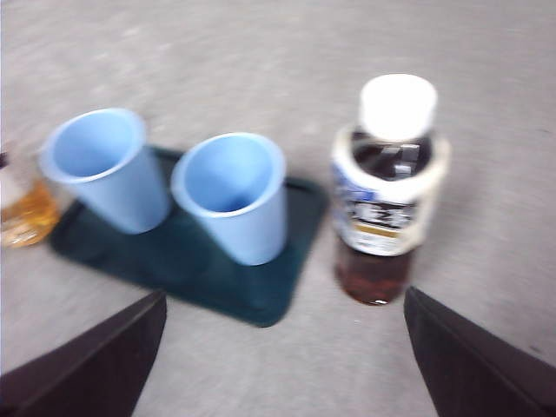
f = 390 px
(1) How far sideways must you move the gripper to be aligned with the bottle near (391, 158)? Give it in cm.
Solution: 5.5 centimetres to the right
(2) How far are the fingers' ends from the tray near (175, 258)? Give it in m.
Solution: 0.290 metres
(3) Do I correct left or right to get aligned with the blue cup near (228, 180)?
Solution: left
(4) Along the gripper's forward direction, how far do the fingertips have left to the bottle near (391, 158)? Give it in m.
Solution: 0.095 metres
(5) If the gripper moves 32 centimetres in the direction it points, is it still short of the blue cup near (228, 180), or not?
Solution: no
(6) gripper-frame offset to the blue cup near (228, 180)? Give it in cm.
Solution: 5.2 centimetres to the left, 3.5 centimetres down and 24.2 centimetres forward
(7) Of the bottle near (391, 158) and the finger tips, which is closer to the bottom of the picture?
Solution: the finger tips
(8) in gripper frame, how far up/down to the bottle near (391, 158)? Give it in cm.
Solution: 2.2 centimetres up
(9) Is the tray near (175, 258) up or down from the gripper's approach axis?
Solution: down
